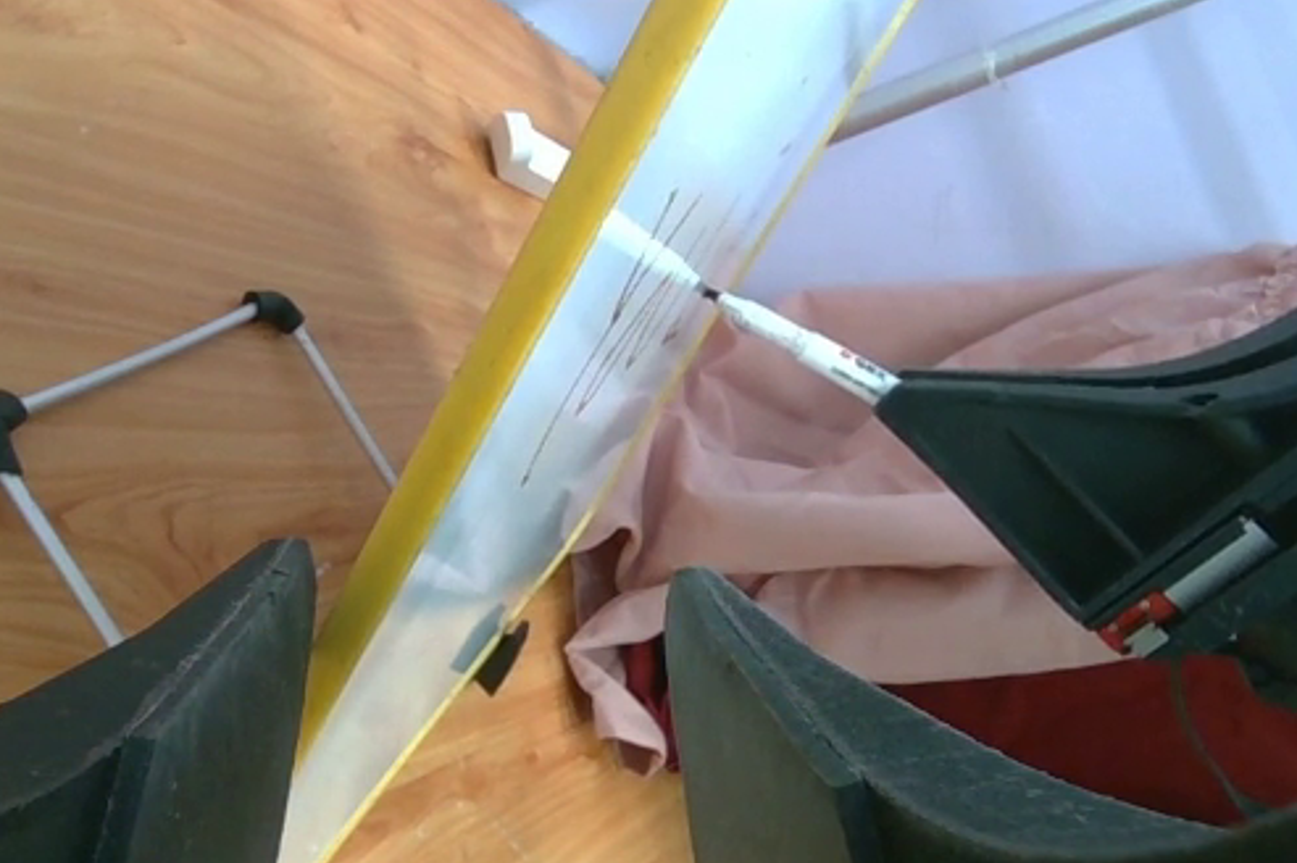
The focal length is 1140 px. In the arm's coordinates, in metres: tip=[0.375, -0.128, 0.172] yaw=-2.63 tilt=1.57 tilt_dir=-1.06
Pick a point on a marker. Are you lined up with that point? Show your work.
Marker: at (853, 372)
Going straight down, the gripper lands at: (415, 602)
Gap right in the image: about 0.153 m
Gap up in the image: about 0.148 m
Image right, in the arm's axes = (cos(yaw), sin(yaw)) = (cos(-2.63), sin(-2.63)) = (-0.872, -0.490)
Image up, in the arm's axes = (-sin(yaw), cos(yaw)) = (0.490, -0.872)
Move = gap right * image right + gap up * image up = 0.153 * (-0.872, -0.490) + 0.148 * (0.490, -0.872) = (-0.061, -0.204) m
Target = tip + move = (0.375, -0.128) + (-0.061, -0.204) = (0.314, -0.332) m
Distance to move = sqrt((-0.061)^2 + (-0.204)^2) = 0.213 m
Lined up (within 0.02 m)? 0.213 >= 0.02, so no
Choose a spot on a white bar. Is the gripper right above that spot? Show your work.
White bar: at (9, 482)
Going straight down, the gripper lands at: (415, 602)
Gap right in the image: about 0.013 m, ignoring height (the point only appears left of the landing spot because of the viewpoint)
Gap up in the image: about 0.090 m
Image right, in the arm's axes = (cos(yaw), sin(yaw)) = (cos(-2.63), sin(-2.63)) = (-0.872, -0.490)
Image up, in the arm's axes = (-sin(yaw), cos(yaw)) = (0.490, -0.872)
Move = gap right * image right + gap up * image up = 0.013 * (-0.872, -0.490) + 0.090 * (0.490, -0.872) = (0.033, -0.085) m
Target = tip + move = (0.375, -0.128) + (0.033, -0.085) = (0.408, -0.213) m
Distance to move = sqrt(0.033^2 + (-0.085)^2) = 0.091 m
Lined up (within 0.02 m)? 0.091 >= 0.02, so no
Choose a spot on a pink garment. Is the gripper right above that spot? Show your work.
Pink garment: at (777, 495)
Going straight down, the gripper lands at: (415, 602)
Gap right in the image: about 0.306 m
Gap up in the image: about 0.233 m
Image right, in the arm's axes = (cos(yaw), sin(yaw)) = (cos(-2.63), sin(-2.63)) = (-0.872, -0.490)
Image up, in the arm's axes = (-sin(yaw), cos(yaw)) = (0.490, -0.872)
Move = gap right * image right + gap up * image up = 0.306 * (-0.872, -0.490) + 0.233 * (0.490, -0.872) = (-0.153, -0.353) m
Target = tip + move = (0.375, -0.128) + (-0.153, -0.353) = (0.222, -0.481) m
Distance to move = sqrt((-0.153)^2 + (-0.353)^2) = 0.385 m
Lined up (within 0.02 m)? 0.385 >= 0.02, so no
